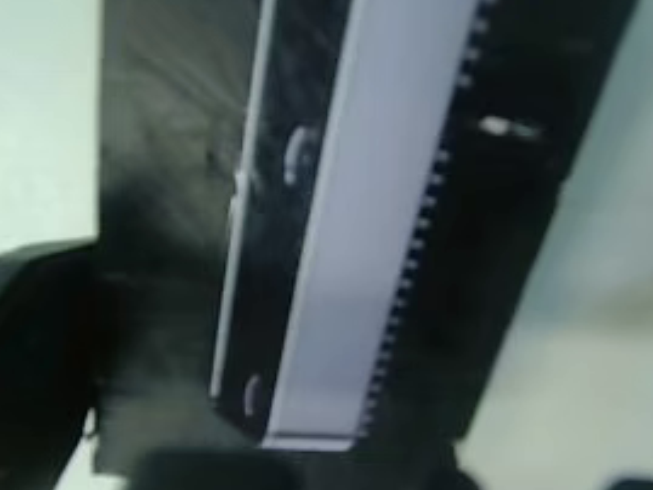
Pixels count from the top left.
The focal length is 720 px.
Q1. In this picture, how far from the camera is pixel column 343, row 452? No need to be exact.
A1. Pixel column 343, row 452 sits about 10 centimetres away.

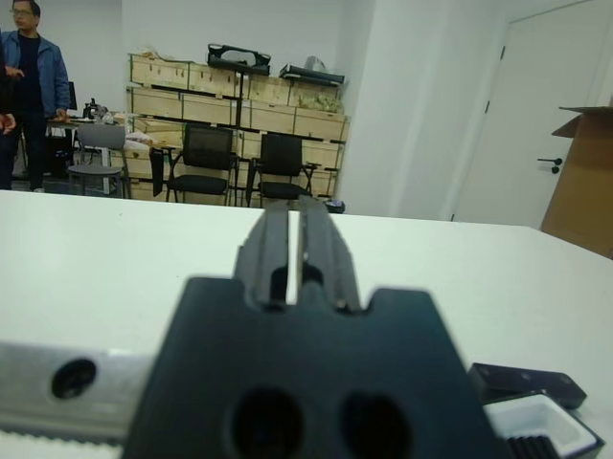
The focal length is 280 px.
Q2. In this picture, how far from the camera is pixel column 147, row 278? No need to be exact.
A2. Pixel column 147, row 278 sits about 32 centimetres away.

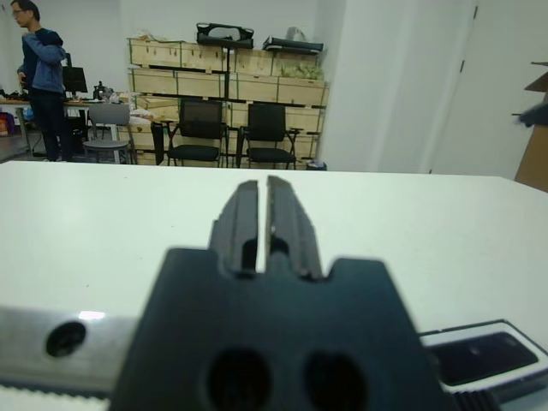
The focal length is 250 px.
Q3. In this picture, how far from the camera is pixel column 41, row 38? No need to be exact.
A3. Pixel column 41, row 38 sits about 186 centimetres away.

